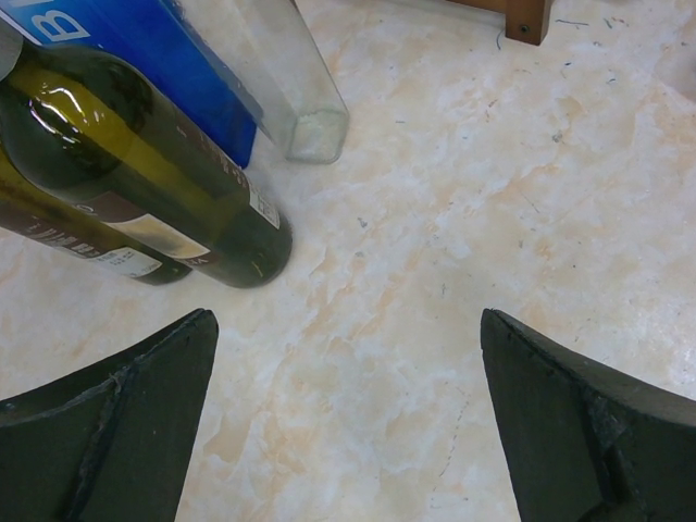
more remote of the spot at (571, 214) and the spot at (375, 140) ... The spot at (375, 140)
viewer distance to the spot at (84, 25) ... 26.2 cm
more distant of the spot at (84, 246) / the spot at (94, 157) ... The spot at (84, 246)
